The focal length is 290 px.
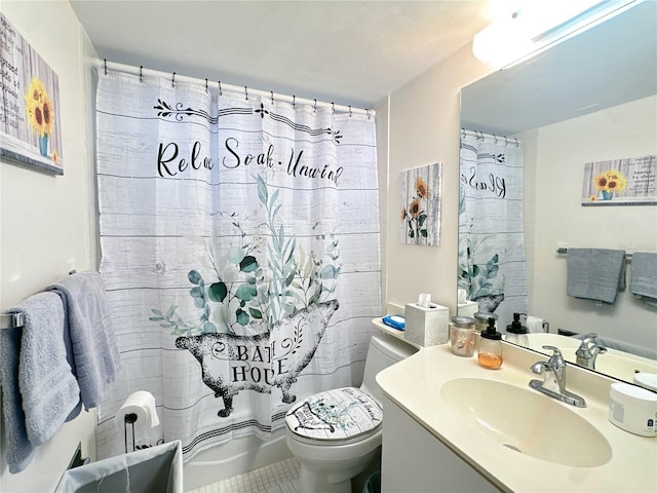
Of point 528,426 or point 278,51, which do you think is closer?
point 528,426

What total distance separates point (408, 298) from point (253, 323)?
885mm

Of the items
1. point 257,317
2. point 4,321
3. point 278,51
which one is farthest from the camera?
point 257,317

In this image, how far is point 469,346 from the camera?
120 cm

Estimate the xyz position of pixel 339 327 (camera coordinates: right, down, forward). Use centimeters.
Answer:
(7, 51, 183)

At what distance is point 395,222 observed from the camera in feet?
5.83

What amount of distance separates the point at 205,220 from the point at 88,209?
48 centimetres

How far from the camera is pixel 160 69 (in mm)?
1479

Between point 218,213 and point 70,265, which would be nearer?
point 70,265

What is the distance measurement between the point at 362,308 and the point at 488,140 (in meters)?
1.17

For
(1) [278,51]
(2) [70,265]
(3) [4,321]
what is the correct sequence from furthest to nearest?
(1) [278,51]
(2) [70,265]
(3) [4,321]

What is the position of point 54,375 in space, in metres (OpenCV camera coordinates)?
(-0.64, 0.30, 0.68)

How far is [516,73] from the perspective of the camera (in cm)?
113

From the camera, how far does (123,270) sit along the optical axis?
1.39m

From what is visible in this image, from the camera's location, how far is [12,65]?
0.70 metres

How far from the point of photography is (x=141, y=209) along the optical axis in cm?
141

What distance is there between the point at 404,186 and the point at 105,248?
1.55m

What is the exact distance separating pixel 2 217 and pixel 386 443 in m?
1.22

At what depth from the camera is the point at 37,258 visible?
0.83 m

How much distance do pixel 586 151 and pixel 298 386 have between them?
1.74 metres

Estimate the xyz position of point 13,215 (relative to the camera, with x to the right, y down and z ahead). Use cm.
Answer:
(-78, -8, 73)

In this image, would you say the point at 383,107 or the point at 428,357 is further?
the point at 383,107

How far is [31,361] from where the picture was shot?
0.62 meters
